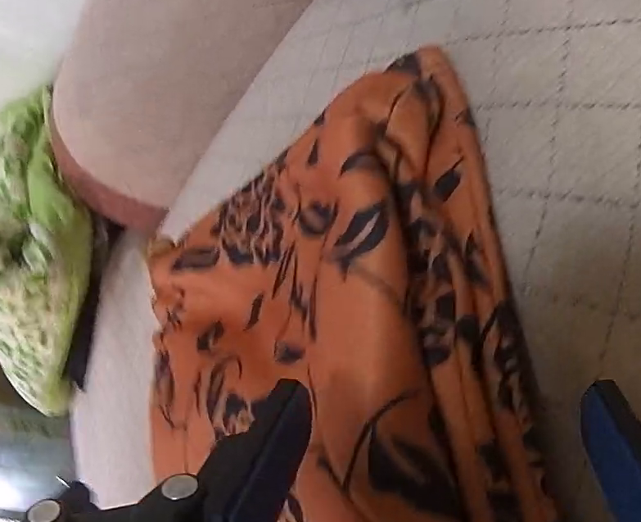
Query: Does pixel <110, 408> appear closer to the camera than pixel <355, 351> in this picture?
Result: No.
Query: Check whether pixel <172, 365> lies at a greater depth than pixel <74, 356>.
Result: No.
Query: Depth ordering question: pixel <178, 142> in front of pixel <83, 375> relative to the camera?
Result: Yes.
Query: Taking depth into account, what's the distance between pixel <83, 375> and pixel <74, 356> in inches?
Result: 1.6
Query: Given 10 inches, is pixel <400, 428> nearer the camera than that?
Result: Yes.
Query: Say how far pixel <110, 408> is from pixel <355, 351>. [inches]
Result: 24.9
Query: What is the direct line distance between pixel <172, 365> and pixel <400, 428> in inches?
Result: 7.0
